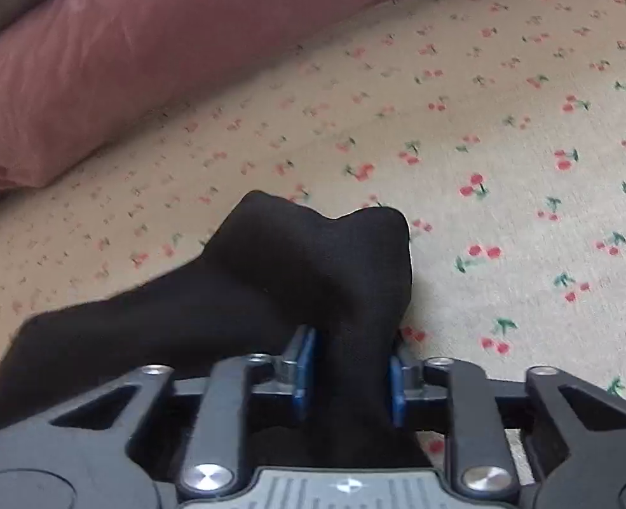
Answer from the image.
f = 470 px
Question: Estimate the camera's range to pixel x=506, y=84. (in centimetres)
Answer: From the lens, pixel x=506, y=84 is about 24.3cm away.

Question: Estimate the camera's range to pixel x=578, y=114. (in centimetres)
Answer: From the lens, pixel x=578, y=114 is about 20.4cm away.

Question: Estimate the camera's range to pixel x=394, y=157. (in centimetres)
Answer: From the lens, pixel x=394, y=157 is about 24.4cm away.

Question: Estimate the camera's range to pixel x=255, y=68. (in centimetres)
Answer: From the lens, pixel x=255, y=68 is about 41.9cm away.

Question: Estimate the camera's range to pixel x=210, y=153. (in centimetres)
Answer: From the lens, pixel x=210, y=153 is about 34.2cm away.

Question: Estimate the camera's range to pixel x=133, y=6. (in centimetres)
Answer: From the lens, pixel x=133, y=6 is about 35.5cm away.

